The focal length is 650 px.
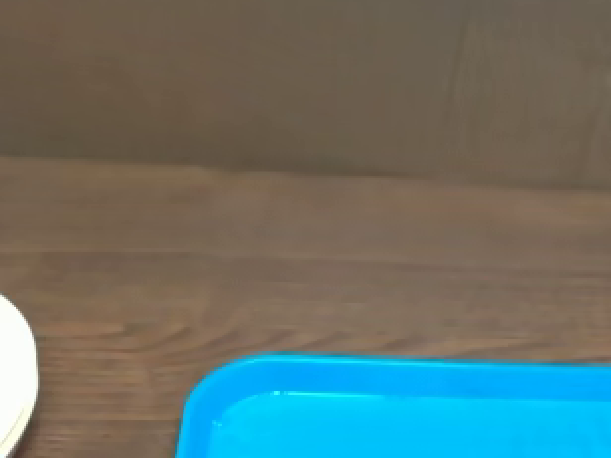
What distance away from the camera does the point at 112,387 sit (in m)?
0.344

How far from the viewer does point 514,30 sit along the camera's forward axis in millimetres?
561

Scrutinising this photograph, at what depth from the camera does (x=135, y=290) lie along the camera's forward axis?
42.8 centimetres

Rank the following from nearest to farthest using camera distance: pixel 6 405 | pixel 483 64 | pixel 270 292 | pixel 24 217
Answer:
pixel 6 405 → pixel 270 292 → pixel 24 217 → pixel 483 64

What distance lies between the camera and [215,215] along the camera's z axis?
0.530 meters

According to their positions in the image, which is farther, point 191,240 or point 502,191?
point 502,191

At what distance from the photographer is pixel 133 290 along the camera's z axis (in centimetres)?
42.8

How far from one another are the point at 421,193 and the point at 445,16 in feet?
0.509

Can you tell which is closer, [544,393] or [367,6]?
[544,393]

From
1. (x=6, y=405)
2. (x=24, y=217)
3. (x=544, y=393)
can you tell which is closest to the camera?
(x=6, y=405)

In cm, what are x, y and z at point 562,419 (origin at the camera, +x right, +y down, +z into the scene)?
(14.0, 10.4, 34.2)

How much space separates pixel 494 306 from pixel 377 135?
8.96 inches

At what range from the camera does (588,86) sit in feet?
1.928

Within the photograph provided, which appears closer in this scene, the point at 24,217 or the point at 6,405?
the point at 6,405

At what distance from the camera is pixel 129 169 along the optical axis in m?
0.596

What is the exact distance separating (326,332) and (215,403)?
100 mm

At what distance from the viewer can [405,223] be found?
0.543m

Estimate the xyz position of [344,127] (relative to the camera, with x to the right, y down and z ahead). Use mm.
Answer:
(36, -94, 605)

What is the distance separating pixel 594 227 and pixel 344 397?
1.084 feet

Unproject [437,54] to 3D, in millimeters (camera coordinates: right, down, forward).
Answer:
(117, -153, 571)

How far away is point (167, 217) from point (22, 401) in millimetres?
236

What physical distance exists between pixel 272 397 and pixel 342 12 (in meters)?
0.347

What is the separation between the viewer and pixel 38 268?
1.448ft
